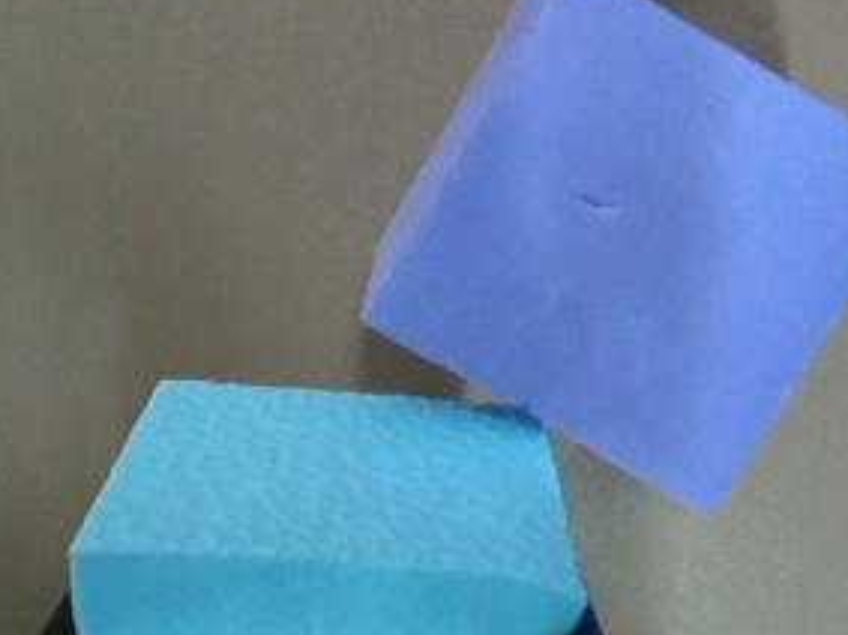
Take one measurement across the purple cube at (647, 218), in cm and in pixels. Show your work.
Physical size ≈ 5.9 cm
Edge pixels: (533, 415), (742, 55)
Size in the image = √((742 - 533)² + (415 - 55)²) = 416 px
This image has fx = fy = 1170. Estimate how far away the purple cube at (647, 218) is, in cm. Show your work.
Distance from the camera = focal length · physical size / size in the image = 1170 · 5.9 / 416 = 16.6 cm
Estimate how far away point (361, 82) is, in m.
0.221
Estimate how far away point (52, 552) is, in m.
0.237
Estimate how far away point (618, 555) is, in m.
0.237
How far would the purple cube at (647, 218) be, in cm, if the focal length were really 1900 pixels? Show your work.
Distance from the camera = focal length · physical size / size in the image = 1900 · 5.9 / 416 = 26.9 cm
